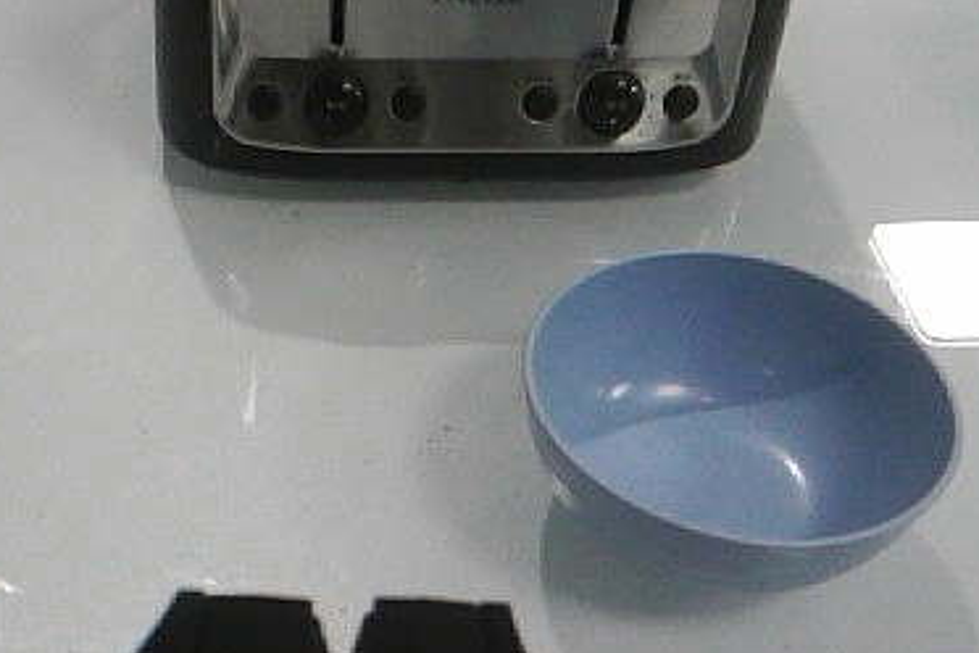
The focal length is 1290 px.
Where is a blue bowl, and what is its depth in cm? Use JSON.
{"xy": [738, 417], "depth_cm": 46.6}
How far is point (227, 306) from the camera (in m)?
0.52
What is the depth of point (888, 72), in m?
0.66
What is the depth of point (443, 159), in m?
0.56
